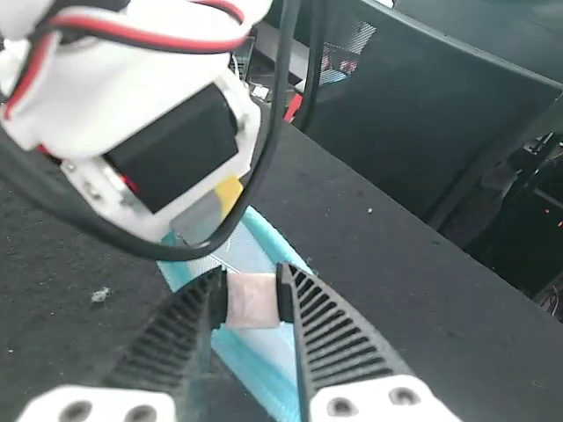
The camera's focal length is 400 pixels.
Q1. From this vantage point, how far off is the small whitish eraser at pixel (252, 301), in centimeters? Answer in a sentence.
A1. From the viewpoint of this photo, the small whitish eraser at pixel (252, 301) is 13.1 cm away.

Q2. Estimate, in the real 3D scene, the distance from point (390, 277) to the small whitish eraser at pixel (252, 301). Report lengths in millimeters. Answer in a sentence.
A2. The direct distance between point (390, 277) and the small whitish eraser at pixel (252, 301) works out to 270 mm.

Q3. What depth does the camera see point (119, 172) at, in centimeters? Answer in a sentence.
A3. Point (119, 172) sits 12.9 cm from the camera.

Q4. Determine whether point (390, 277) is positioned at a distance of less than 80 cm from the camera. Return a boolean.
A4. true

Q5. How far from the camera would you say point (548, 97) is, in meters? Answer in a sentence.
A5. The depth of point (548, 97) is 0.541 m.

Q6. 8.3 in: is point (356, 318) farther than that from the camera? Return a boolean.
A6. false

